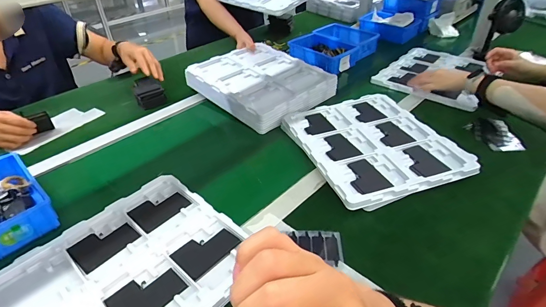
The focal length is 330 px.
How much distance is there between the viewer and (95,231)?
0.549 meters

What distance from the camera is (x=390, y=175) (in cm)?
63.0

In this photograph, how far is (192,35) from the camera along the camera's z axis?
1.404 meters

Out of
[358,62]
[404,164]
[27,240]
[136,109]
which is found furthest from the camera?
[358,62]

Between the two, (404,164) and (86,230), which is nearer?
(86,230)

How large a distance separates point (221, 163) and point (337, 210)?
1.755ft

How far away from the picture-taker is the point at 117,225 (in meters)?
0.561

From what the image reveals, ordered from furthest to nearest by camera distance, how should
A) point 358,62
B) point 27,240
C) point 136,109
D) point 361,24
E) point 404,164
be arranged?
1. point 361,24
2. point 358,62
3. point 136,109
4. point 404,164
5. point 27,240

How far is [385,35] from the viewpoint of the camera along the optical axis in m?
1.257

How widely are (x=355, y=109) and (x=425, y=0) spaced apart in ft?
2.308

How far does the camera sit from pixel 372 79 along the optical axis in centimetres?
97.2

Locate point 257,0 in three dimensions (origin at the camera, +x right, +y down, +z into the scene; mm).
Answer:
(-49, -480, 1046)

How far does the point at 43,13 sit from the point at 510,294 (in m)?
1.800

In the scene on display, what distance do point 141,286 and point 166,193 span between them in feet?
0.606

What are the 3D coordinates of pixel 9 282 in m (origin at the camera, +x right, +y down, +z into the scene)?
(-0.380, 0.187, 0.481)

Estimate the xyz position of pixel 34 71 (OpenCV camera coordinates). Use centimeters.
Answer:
(-69.3, -23.9, 96.9)

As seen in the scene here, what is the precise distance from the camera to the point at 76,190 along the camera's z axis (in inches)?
43.92

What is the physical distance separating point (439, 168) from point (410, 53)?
571 millimetres

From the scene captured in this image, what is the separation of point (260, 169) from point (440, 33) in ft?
2.748

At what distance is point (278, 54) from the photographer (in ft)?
3.288

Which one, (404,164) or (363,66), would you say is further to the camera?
(363,66)

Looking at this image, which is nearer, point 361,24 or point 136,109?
point 136,109

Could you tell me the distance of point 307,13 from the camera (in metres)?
1.587
